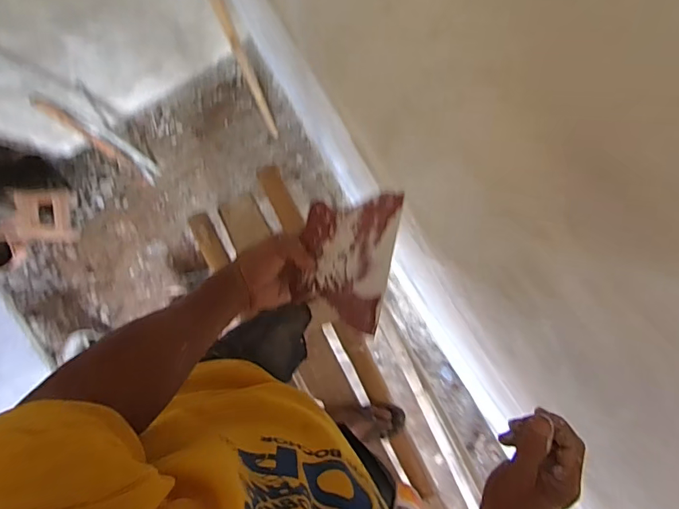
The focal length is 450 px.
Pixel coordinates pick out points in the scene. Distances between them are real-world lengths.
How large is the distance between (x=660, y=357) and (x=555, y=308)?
18.3 cm

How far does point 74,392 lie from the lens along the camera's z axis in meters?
0.38

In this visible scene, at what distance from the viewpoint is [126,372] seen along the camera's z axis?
16.29 inches

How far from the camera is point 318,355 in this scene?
1.34 metres

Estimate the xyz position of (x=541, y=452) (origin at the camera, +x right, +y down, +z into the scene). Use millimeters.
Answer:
(195, 192, 428)

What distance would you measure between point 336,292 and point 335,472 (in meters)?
0.20

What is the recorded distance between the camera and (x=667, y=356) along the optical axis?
1.292ft

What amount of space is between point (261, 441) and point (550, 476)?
281 mm

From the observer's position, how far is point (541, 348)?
75.8 centimetres

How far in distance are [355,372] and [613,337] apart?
3.064ft

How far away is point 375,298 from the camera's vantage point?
0.52 m

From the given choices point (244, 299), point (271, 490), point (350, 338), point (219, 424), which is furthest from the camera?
point (350, 338)

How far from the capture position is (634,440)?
23.22 inches

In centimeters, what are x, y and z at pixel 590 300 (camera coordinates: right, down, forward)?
(26.7, 4.9, 46.9)

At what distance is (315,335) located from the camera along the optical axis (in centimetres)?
133.7

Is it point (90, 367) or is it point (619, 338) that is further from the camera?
point (619, 338)

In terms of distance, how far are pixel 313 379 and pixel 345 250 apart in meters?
0.88

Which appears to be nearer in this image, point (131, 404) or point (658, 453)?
point (131, 404)

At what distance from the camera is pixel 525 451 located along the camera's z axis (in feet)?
1.42

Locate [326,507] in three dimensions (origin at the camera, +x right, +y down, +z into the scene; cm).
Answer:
(-1.1, 20.8, 37.0)

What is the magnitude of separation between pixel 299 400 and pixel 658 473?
0.48 meters

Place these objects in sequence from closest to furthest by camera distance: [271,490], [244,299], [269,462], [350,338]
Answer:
[271,490] → [269,462] → [244,299] → [350,338]

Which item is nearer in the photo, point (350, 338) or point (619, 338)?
point (619, 338)
